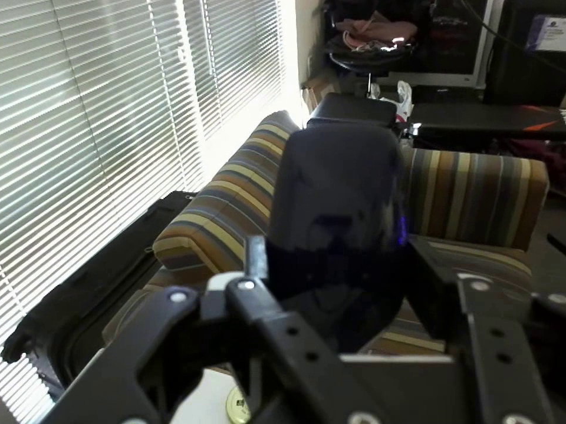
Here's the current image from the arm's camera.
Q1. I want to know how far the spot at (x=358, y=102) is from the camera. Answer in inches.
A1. 87.2

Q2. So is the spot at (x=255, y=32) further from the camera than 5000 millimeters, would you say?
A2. No.

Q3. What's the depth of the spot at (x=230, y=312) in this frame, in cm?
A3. 11.7

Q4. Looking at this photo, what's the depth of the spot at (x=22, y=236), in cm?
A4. 98.1

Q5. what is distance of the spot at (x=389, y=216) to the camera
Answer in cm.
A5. 14.8

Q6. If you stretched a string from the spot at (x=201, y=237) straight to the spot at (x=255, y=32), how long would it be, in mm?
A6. 1469

